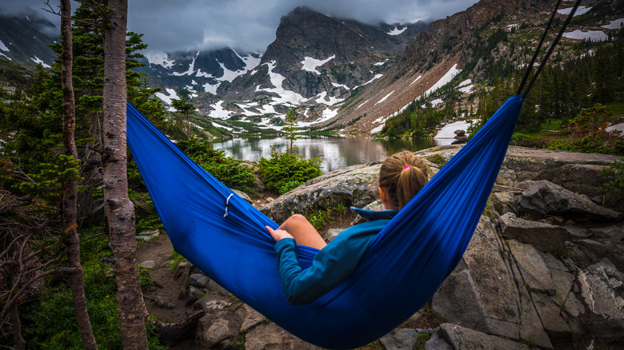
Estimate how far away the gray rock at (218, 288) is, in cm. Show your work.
Edge pixels: (208, 281), (230, 296)
Real size ~ 40.8 cm
Apparent size = sqrt((230 - 208)**2 + (296 - 281)**2) = 27 px
Focal length ~ 260 px
Distance = focal length * real size / apparent size = 260 * 40.8 / 27 = 392.9 cm
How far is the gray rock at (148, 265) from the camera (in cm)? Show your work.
Edge pixels: (139, 264), (158, 264)
Real size ~ 36.3 cm
Apparent size = 158 - 139 = 19 px
Distance = focal length * real size / apparent size = 260 * 36.3 / 19 = 496.7 cm
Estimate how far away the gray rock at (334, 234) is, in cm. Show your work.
Edge pixels: (327, 242), (343, 228)
Real size ~ 34.0 cm
Apparent size = sqrt((343 - 327)**2 + (242 - 228)**2) = 21 px
Distance = focal length * real size / apparent size = 260 * 34.0 / 21 = 421.0 cm
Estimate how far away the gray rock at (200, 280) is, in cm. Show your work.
Edge pixels: (189, 279), (209, 279)
Real size ~ 32.1 cm
Apparent size = 209 - 189 = 20 px
Distance = focal length * real size / apparent size = 260 * 32.1 / 20 = 417.3 cm
